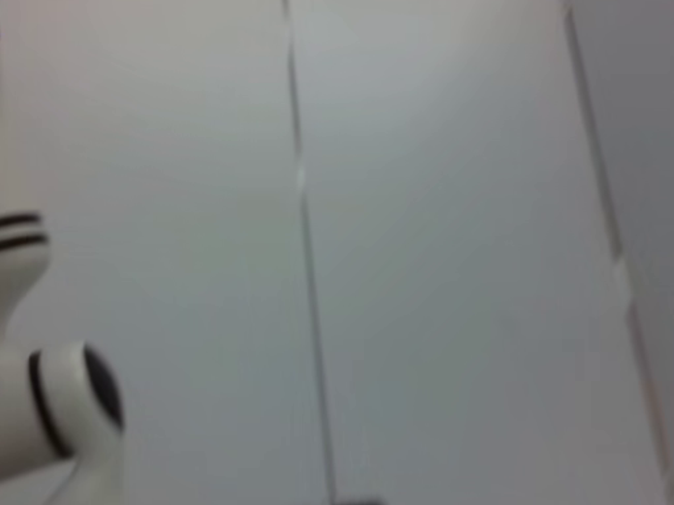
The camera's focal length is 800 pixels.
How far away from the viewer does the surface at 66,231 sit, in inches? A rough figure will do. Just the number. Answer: 32
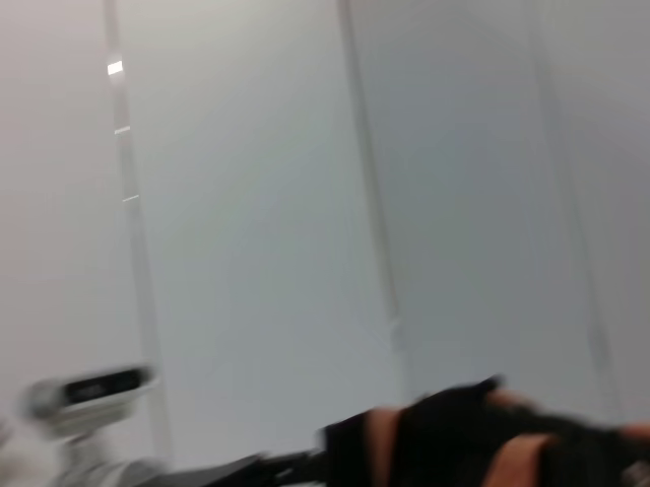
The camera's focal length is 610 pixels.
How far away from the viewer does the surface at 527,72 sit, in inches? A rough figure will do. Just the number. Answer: 27
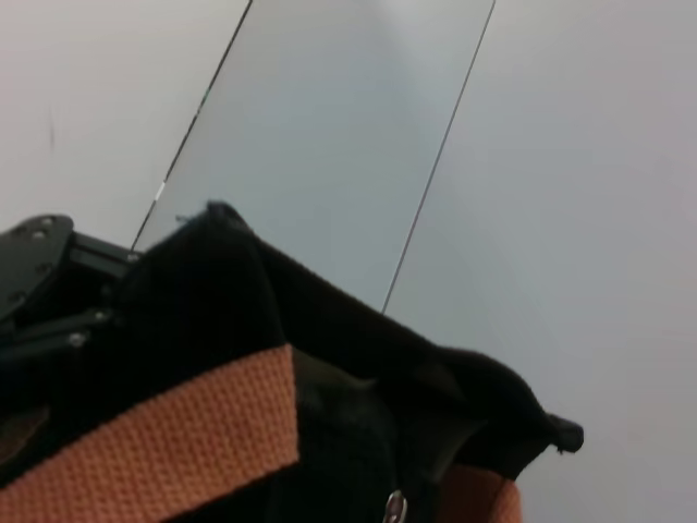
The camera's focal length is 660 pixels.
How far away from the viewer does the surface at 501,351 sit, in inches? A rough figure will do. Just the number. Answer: 23
